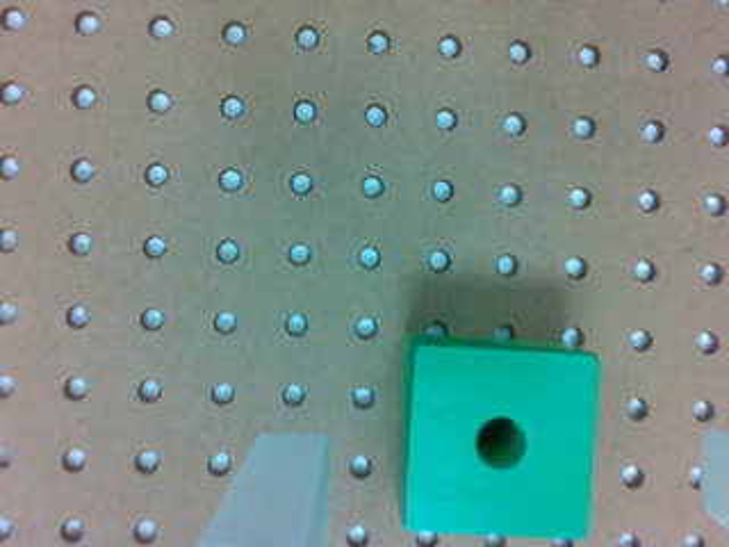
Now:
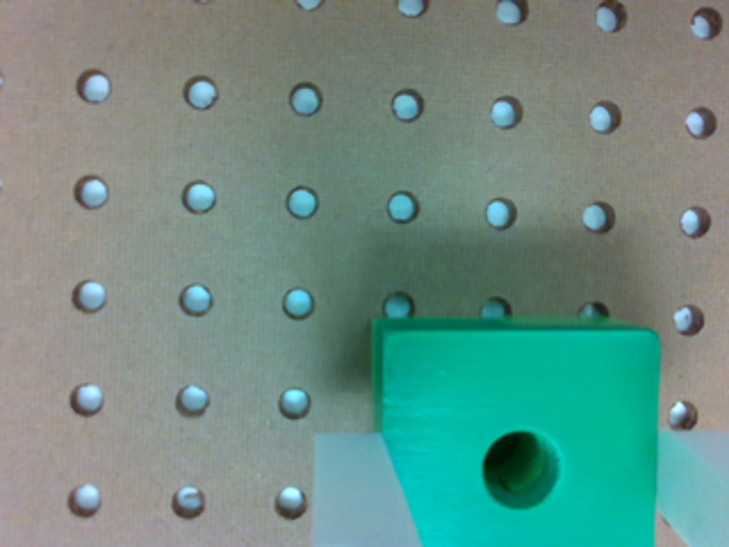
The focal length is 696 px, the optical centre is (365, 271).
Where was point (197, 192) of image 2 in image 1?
[297, 250]
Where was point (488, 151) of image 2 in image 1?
[499, 222]
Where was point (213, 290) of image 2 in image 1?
[308, 318]
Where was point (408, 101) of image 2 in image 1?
[443, 187]
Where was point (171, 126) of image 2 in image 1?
[281, 206]
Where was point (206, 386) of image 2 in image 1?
[302, 385]
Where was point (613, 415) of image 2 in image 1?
[582, 405]
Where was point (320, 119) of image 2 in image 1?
[382, 201]
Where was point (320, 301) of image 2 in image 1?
[381, 326]
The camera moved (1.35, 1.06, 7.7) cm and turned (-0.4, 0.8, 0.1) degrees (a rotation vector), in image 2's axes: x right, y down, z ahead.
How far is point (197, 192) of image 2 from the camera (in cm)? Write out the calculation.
Match in image 1: (297, 250)
Lens distortion: small
With the camera's turn undone = (297, 250) rotated by (0.4, -0.8, -0.1) degrees = (287, 245)
Shift in x = 287 - 197 = 90 px
Pixels from centre = 287 - 365 = -78 px
Depth = (focal length · move right - pixels from centre · move ahead) / shift = (696 · 1.35 - (-78) · 7.7) / 90 = (939.6 - (-600.6)) / 90 = 1540.2 / 90 = 17.1 cm
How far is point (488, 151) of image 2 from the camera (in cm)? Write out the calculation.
Match in image 1: (499, 222)
Lens distortion: small
With the camera's turn undone = (499, 222) rotated by (0.4, -0.8, -0.1) degrees = (489, 217)
Shift in y = 217 - 151 = 66 px
Pixels from centre = 217 - 271 = -54 px
Depth = (focal length · move down - pixels from centre · move ahead) / shift = (696 · 1.06 - (-54) · 7.7) / 66 = (737.76 - (-415.8)) / 66 = 1153.56 / 66 = 17.5 cm
